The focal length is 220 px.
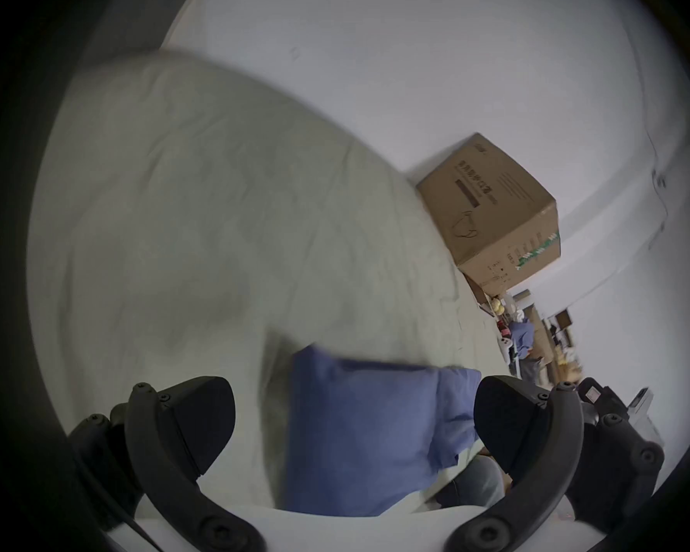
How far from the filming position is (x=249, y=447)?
126mm

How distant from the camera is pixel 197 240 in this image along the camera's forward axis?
188 millimetres

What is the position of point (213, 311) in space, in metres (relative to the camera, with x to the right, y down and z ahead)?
(-0.115, 0.032, 0.169)

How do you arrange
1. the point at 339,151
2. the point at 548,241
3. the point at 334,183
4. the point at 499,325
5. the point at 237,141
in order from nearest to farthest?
1. the point at 237,141
2. the point at 334,183
3. the point at 339,151
4. the point at 548,241
5. the point at 499,325

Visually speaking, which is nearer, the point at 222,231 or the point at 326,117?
the point at 222,231

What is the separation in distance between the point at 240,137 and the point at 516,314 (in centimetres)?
140.1

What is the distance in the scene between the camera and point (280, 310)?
0.22 meters

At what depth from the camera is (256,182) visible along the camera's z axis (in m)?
0.29

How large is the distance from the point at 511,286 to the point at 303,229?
123.4cm

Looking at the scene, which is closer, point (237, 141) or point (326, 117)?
point (237, 141)

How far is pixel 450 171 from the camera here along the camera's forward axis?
980 mm

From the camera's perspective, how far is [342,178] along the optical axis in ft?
1.62

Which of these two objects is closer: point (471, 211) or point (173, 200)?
point (173, 200)

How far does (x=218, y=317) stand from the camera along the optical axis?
17.0 centimetres

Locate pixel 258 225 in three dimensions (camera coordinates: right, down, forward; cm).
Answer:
(-10.7, -6.2, 25.2)

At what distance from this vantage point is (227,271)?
19.7cm

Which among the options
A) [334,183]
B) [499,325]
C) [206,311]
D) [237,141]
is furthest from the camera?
[499,325]

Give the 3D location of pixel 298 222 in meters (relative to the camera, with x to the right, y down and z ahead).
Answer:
(-0.067, -0.077, 0.306)

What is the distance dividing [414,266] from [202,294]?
44.1 cm

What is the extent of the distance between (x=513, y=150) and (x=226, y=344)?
158.2 cm

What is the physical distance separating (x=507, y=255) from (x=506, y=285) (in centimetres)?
32.3

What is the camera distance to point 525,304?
206.6 centimetres

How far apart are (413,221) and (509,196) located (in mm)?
462
